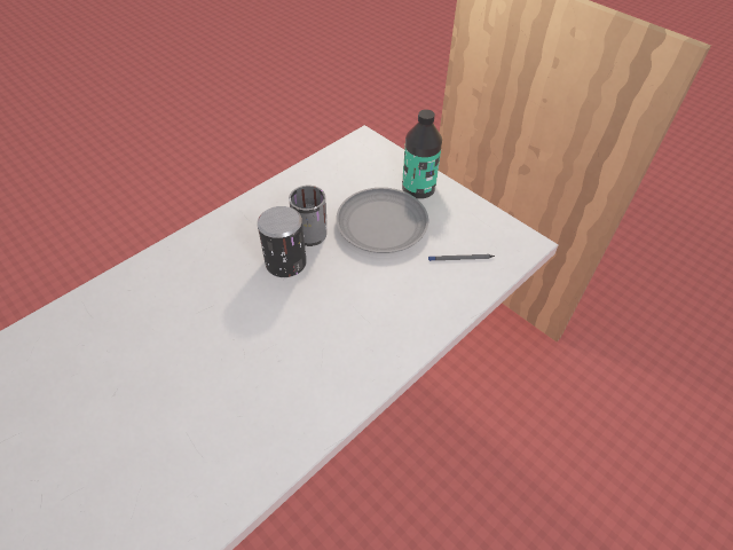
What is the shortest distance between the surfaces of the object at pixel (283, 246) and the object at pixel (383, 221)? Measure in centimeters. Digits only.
7.6
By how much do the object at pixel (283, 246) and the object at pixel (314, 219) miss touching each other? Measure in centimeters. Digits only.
1.3
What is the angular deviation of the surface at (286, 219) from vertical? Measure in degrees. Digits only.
90
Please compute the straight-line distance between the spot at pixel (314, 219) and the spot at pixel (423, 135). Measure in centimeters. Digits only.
25.4
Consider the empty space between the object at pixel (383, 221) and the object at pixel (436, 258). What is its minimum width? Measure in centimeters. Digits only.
3.4
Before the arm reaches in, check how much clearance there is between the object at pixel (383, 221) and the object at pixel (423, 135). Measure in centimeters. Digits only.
1.2
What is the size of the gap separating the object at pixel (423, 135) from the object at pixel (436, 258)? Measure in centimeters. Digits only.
16.0
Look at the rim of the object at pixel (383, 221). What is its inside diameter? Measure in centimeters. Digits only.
16.8
